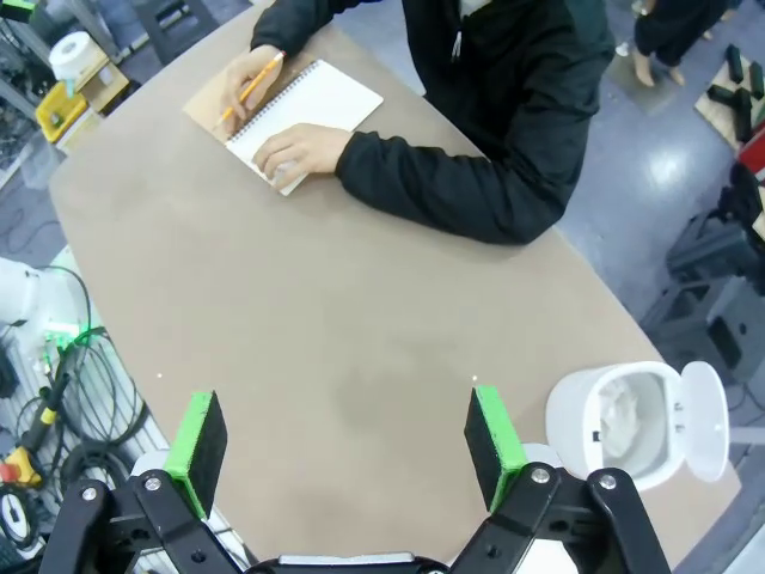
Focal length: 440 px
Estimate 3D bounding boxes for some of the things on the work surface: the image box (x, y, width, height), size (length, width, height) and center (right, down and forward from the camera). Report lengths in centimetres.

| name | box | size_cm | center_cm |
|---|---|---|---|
| white trash bin | [546, 361, 183, 129] | [13.1, 12.9, 22.9] | [25.5, 14.5, 38.7] |

